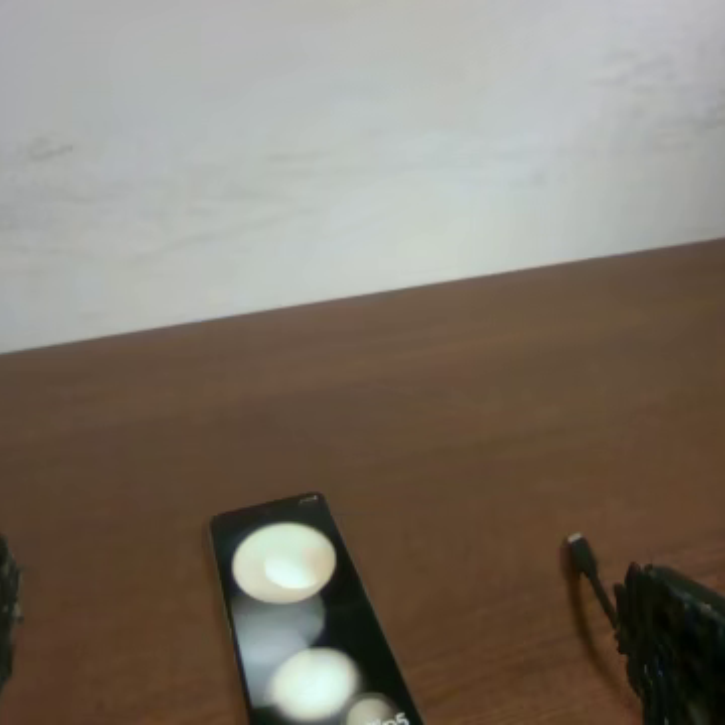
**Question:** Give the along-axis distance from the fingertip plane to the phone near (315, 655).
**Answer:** 147 millimetres.

